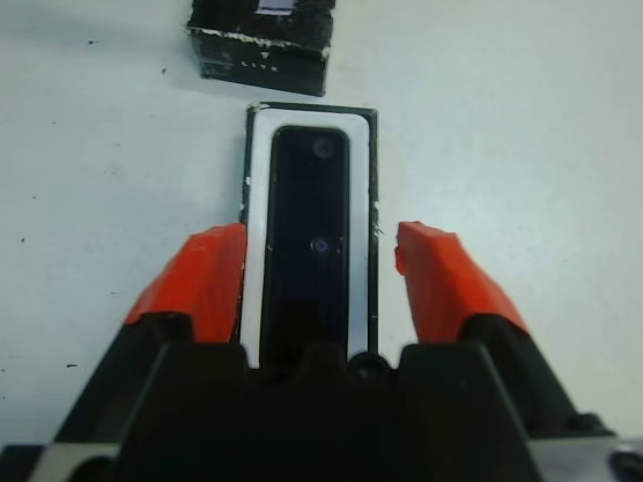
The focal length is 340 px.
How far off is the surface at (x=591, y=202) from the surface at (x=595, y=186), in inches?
0.3 inches
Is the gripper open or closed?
Open
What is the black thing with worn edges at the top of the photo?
It looks like a black box or block, partly out of view.
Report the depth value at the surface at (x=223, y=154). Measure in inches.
5.8 inches
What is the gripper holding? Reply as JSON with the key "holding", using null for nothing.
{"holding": null}
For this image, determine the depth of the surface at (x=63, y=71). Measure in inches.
5.8 inches
